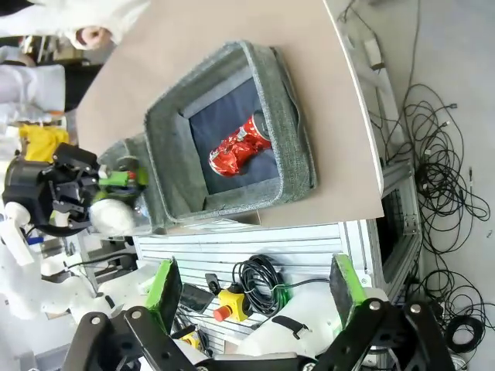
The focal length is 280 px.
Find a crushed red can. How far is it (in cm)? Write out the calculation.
Pixel: (250, 139)
Endpoints: (231, 134), (251, 156)
Size in pixels = √((251 − 231)² + (156 − 134)²) = 30 px
Actual size ≈ 4.6 cm
Distance from the camera = focal length × actual size / size in pixels = 280 × 4.6 / 30 = 42.9 cm
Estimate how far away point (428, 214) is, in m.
1.039
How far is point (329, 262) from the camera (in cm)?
55.6
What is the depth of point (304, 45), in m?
0.357
